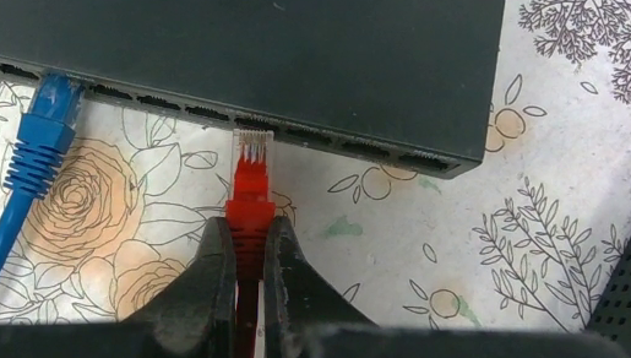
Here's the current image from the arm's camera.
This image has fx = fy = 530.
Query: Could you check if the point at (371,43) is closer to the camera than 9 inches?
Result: Yes.
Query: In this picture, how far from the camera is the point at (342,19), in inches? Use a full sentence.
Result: The point at (342,19) lies at roughly 5.8 inches from the camera.
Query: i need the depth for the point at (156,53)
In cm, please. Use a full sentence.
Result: In camera coordinates, the point at (156,53) has a depth of 13.9 centimetres.
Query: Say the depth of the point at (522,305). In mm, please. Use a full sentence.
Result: The distance between the lens and the point at (522,305) is 159 millimetres.
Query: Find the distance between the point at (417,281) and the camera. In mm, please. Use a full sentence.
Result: The camera sees the point at (417,281) at a depth of 157 millimetres.
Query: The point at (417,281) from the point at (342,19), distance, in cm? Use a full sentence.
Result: The distance of the point at (417,281) from the point at (342,19) is about 7.7 centimetres.
